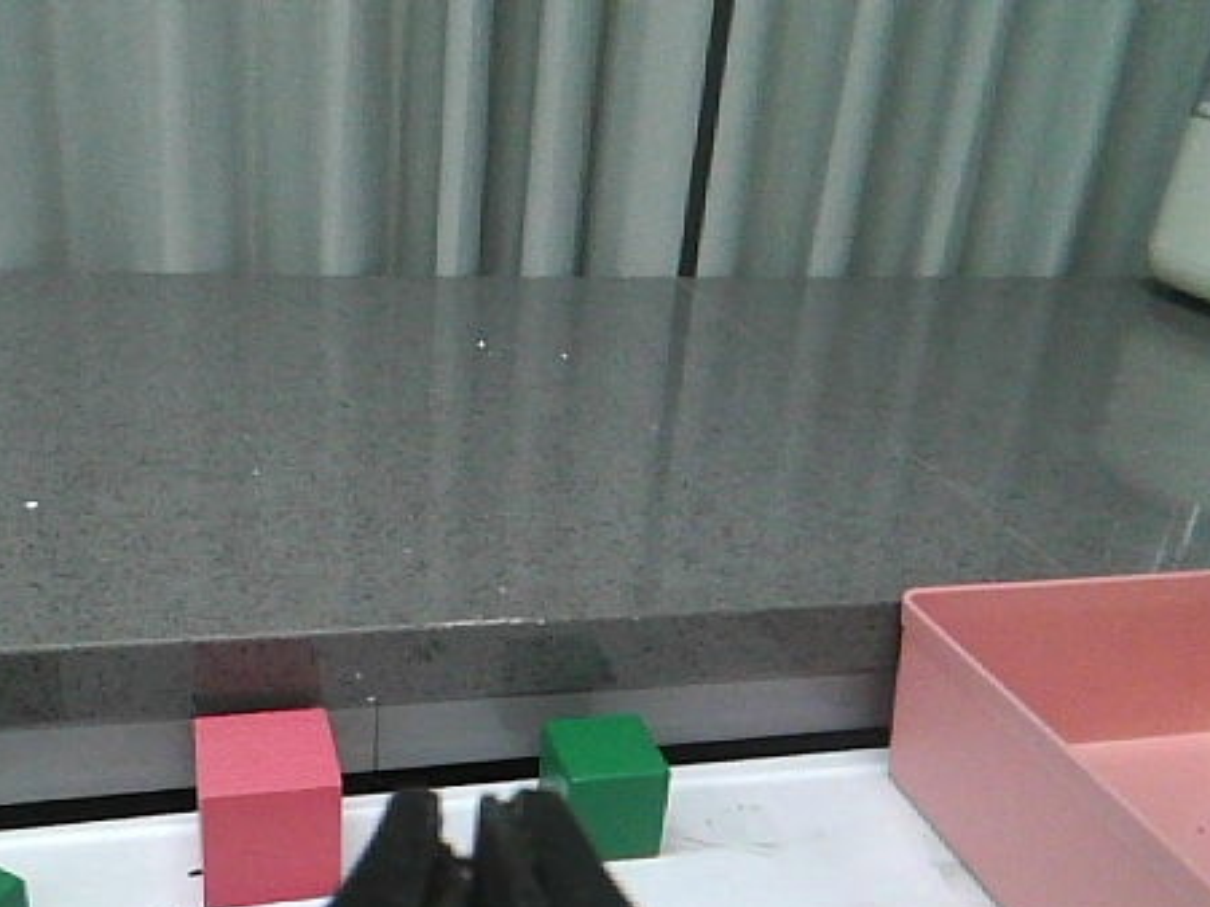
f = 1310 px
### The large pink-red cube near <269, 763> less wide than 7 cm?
Yes.

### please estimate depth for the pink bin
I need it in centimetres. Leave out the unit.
71.8

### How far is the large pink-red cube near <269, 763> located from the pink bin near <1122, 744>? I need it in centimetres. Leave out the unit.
46.4

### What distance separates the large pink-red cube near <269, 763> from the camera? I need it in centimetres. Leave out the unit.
56.3

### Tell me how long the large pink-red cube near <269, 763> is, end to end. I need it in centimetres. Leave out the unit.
8.2

